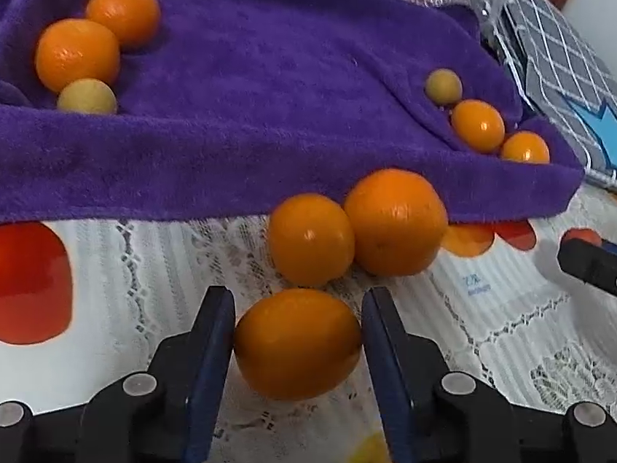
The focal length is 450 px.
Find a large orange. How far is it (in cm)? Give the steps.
Location: (395, 210)
Edge pixels: (386, 169), (409, 274)
Apparent size = √((409 - 386)² + (274 - 169)²) = 107 px
Real size ≈ 4.1 cm
Depth = focal length × real size / apparent size = 450 × 4.1 / 107 = 17.2 cm
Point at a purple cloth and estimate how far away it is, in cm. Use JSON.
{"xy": [277, 82], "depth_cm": 25.1}
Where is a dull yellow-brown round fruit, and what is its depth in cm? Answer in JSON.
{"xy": [87, 95], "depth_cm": 16.2}
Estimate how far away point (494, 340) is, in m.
0.177
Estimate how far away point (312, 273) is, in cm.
15.2
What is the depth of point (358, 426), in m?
0.131
